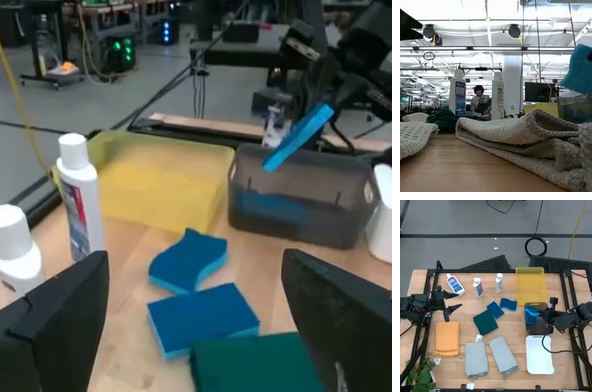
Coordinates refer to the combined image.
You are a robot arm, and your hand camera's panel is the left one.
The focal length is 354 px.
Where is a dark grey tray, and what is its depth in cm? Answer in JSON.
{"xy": [301, 207], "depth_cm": 46.6}
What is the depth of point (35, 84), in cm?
465.6
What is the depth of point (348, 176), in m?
0.527
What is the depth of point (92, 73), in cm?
502.6
